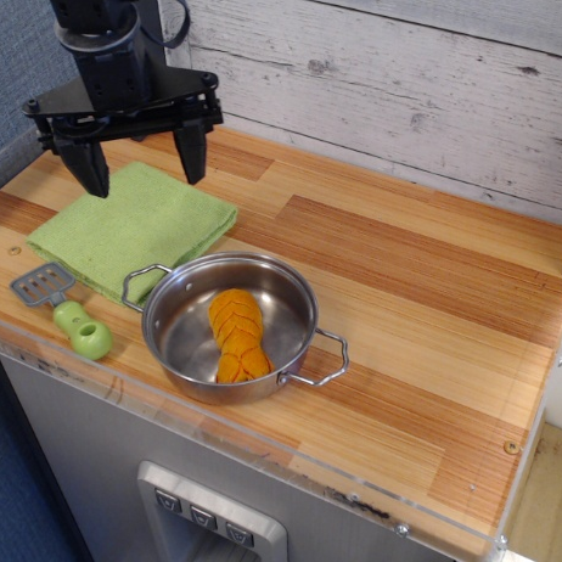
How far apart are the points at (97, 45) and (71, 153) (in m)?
0.08
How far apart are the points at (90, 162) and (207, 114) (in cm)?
6.9
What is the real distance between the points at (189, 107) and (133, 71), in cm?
4.1
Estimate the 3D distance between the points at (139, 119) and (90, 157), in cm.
3.5
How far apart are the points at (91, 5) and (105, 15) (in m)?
0.007
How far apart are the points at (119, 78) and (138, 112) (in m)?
0.04
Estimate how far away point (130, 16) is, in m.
0.35
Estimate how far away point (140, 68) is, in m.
0.38
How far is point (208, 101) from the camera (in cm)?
40.0
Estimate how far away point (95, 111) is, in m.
0.38
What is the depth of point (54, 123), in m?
0.40
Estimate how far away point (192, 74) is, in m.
0.40
